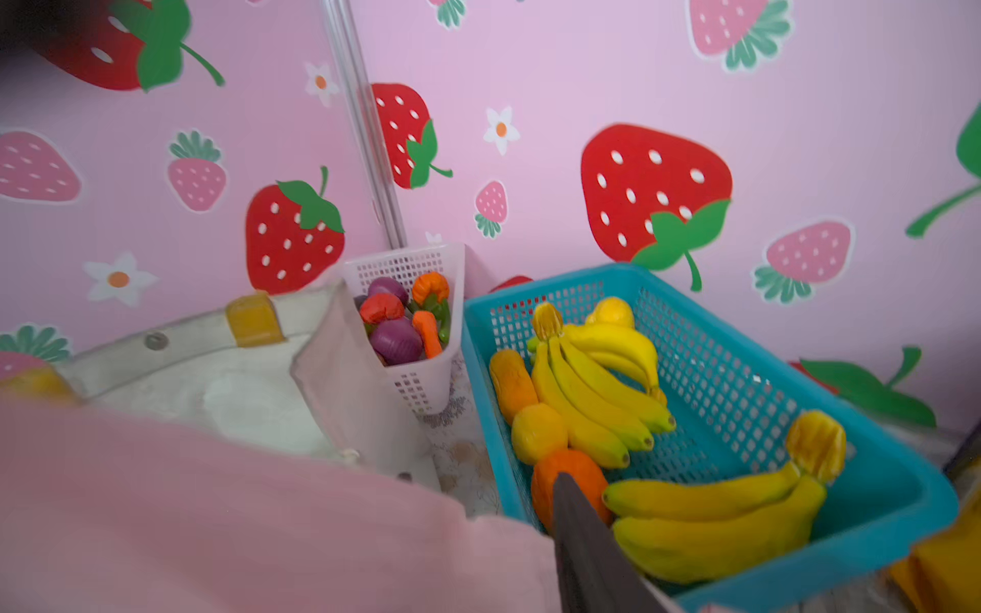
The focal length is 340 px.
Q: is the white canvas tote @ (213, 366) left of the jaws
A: Yes.
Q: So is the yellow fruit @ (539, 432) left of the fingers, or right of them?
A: right
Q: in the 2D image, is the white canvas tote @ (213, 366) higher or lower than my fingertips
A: Higher.
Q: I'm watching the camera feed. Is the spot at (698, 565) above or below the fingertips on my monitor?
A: Below.
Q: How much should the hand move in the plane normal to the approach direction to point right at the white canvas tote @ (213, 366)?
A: 21.0 cm left, 7.8 cm down.
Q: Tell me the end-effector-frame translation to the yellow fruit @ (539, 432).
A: 5.3 cm right, 16.1 cm down, 17.1 cm forward.
